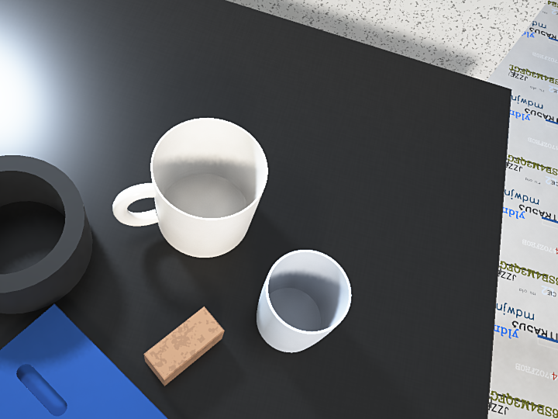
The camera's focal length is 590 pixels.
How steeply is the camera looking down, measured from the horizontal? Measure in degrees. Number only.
63
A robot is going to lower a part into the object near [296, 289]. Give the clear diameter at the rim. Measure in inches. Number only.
2
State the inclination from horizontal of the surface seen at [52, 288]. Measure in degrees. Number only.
90
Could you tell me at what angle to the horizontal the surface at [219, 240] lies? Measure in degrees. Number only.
88
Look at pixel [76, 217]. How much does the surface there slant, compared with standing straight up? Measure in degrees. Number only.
90
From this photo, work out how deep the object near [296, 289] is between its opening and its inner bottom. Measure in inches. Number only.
3
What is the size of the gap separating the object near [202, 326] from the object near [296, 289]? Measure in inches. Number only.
1
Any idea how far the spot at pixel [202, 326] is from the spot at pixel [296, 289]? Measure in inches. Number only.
3
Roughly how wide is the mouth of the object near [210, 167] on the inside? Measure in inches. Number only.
3
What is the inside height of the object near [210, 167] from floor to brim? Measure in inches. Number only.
3
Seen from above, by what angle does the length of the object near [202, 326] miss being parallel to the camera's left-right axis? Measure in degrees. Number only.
42
